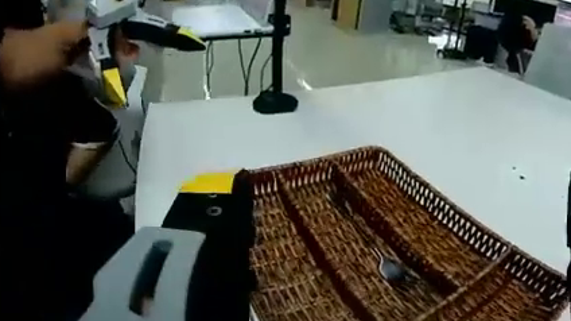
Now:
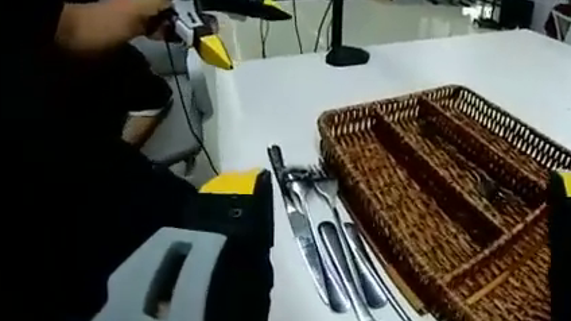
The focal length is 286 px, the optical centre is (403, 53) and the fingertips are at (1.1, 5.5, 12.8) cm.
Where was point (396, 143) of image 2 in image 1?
[296, 213]
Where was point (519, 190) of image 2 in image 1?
[427, 275]
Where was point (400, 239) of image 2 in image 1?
[284, 317]
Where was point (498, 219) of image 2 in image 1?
[398, 305]
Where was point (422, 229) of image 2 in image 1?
[311, 309]
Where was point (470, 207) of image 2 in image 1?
[354, 297]
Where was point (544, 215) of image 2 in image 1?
[457, 300]
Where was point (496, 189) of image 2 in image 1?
[402, 270]
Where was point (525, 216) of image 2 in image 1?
[432, 303]
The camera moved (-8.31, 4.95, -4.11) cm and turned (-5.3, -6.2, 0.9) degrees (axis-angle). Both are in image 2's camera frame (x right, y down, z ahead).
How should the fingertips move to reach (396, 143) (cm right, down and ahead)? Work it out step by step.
In image 1: (296, 213)
Lens distortion: too large to triangulate
Depth ≈ 35.1 cm
Right of the camera ≈ -0.8 cm
Down from the camera ≈ 11.5 cm
Offset = (right, down, depth) - fingertips = (-0.8, 11.5, 35.1) - (1.1, 5.5, 12.8) = (-1.9, 6.0, 22.3) cm
Between the fingers? no
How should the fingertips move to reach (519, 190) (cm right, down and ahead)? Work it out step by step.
In image 1: (427, 275)
Lens distortion: too large to triangulate
Depth ≈ 29.1 cm
Right of the camera ≈ 13.8 cm
Down from the camera ≈ 16.4 cm
Offset = (right, down, depth) - fingertips = (13.8, 16.4, 29.1) - (1.1, 5.5, 12.8) = (12.7, 10.9, 16.3) cm
Between the fingers? no
